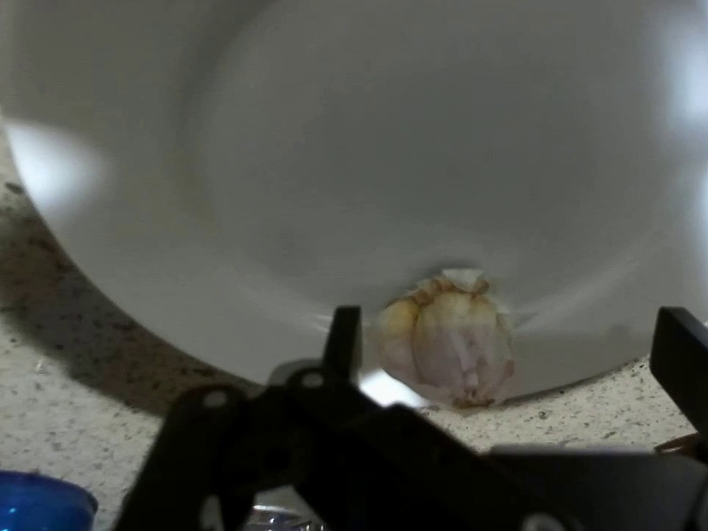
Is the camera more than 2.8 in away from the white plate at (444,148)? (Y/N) Y
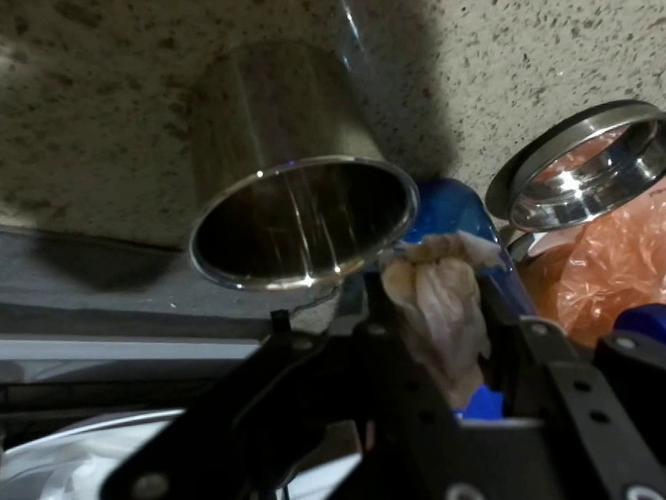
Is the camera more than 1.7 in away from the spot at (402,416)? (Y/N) Y
